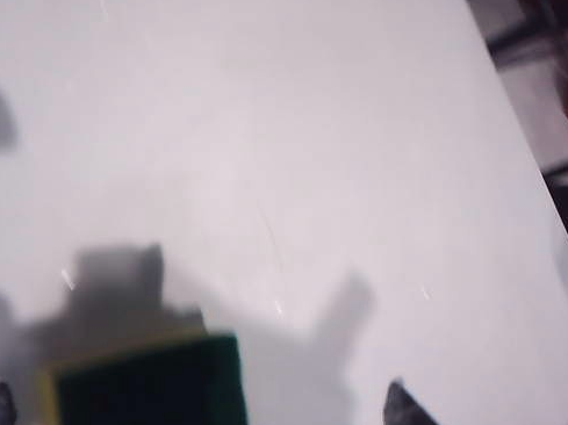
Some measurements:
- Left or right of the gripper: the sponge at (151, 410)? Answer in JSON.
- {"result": "left"}
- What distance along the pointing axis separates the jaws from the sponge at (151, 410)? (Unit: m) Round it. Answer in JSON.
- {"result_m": 0.05}
